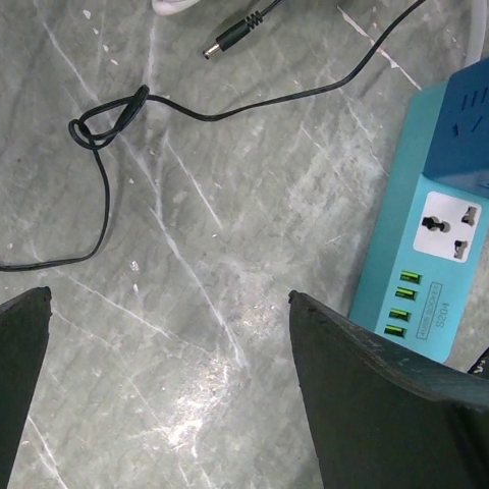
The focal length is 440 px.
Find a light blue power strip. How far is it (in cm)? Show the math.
Position in the image: (414, 284)
Edges: (382, 205), (485, 235)
Size in the image = sqrt((485 - 382)^2 + (235 - 205)^2) = 107 px
True size ≈ 5.7 cm
Distance from the camera = focal length * true size / size in the image = 440 * 5.7 / 107 = 23.4 cm
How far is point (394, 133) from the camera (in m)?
0.265
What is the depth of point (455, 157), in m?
0.212
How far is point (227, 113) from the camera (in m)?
0.250
